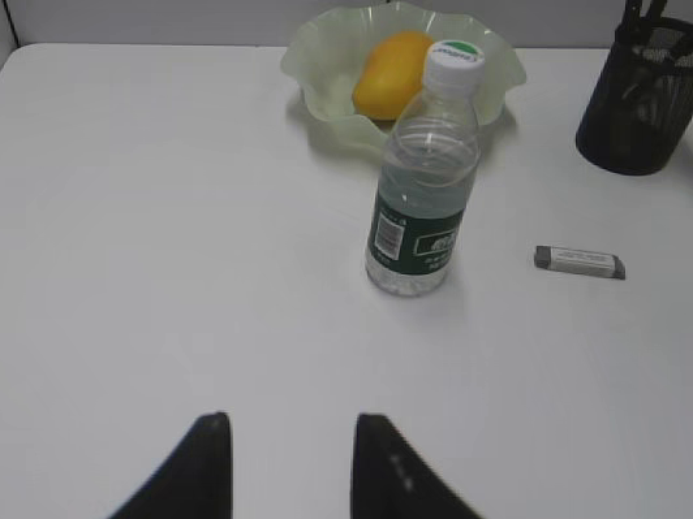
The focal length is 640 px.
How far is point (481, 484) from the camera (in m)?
0.363
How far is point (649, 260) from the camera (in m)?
0.479
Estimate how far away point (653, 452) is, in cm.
37.7
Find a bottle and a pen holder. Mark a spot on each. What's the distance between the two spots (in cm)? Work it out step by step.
Bottle: at (430, 155), depth: about 37.3 cm
Pen holder: at (636, 117), depth: about 51.0 cm
Offset in the image plane: about 20.3 cm
Depth offset = 51.0 - 37.3 = 13.7 cm
Straight-line distance = sqrt(offset in the image plane^2 + depth offset^2) = sqrt(20.3^2 + 13.7^2) = 24.5 cm
